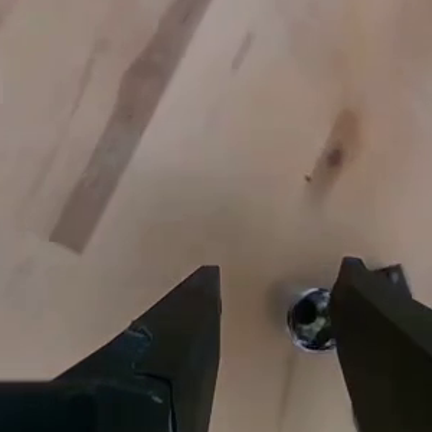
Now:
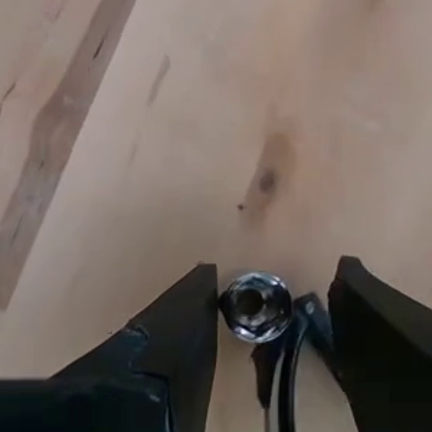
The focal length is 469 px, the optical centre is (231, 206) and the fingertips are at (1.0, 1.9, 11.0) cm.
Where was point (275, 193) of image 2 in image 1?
[340, 170]
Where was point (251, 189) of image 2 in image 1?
[319, 163]
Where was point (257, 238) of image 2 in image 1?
[319, 210]
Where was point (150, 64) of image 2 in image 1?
[236, 33]
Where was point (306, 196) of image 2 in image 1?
[368, 177]
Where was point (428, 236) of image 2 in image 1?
out of view
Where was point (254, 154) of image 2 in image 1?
[323, 131]
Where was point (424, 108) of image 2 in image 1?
out of view
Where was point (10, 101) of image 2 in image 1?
[102, 54]
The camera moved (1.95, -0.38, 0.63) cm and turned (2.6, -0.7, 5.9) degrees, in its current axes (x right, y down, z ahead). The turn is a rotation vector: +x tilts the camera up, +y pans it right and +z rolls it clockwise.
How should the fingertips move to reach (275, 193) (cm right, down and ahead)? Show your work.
In image 1: (340, 170)
Lens distortion: small
Without the rotation = (340, 170) rotated by (-2.6, 0.7, -5.9) degrees = (343, 180)
Shift in x = 343 − 275 = 68 px
Pixels from centre = 343 − 231 = 112 px
Depth = (focal length × move right − pixels from centre × move ahead) / shift = (469 × 1.95 − 112 × 0.63) / 68 = (914.55 − 70.56) / 68 = 843.99 / 68 = 12.4 cm
Right of the camera = (x − centre x) × depth / focal length = (275 − 231) × 12.4 / 469 = 1.2 cm
Down from the camera = (y − centre y) × depth / focal length = (193 − 206) × 12.4 / 469 = -0.3 cm
From the fingertips = (right, down, depth) − fingertips = (1.2, -0.3, 12.4) − (1.0, 1.9, 11.0) = (0.2, -2.2, 1.4) cm
Would closing now pinch that exact spot? no
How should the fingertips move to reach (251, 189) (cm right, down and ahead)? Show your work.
In image 1: (319, 163)
Lens distortion: small
Without the rotation = (319, 163) rotated by (-2.6, 0.7, -5.9) degrees = (321, 175)
Shift in x = 321 − 251 = 70 px
Pixels from centre = 321 − 231 = 90 px
Depth = (focal length × move right − pixels from centre × move ahead) / shift = (469 × 1.95 − 90 × 0.63) / 70 = (914.55 − 56.7) / 70 = 857.85 / 70 = 12.3 cm
Right of the camera = (x − centre x) × depth / focal length = (251 − 231) × 12.3 / 469 = 0.5 cm
Down from the camera = (y − centre y) × depth / focal length = (189 − 206) × 12.3 / 469 = -0.4 cm
From the fingertips = (right, down, depth) − fingertips = (0.5, -0.4, 12.3) − (1.0, 1.9, 11.0) = (-0.5, -2.3, 1.3) cm
Would closing now pinch that exact spot? no
